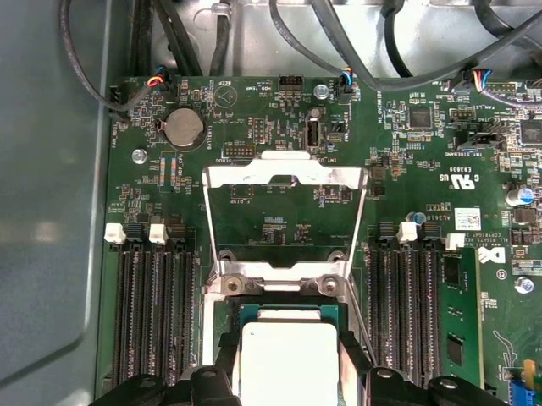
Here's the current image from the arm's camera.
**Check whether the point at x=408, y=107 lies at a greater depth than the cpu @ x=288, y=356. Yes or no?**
yes

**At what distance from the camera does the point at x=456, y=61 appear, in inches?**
~7.6 inches

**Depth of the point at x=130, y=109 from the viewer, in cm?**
~17.7 centimeters

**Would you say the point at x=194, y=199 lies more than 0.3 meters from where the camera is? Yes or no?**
no

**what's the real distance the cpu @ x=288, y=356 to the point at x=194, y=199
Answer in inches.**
~3.4 inches

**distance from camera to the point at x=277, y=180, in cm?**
~17.3 centimeters

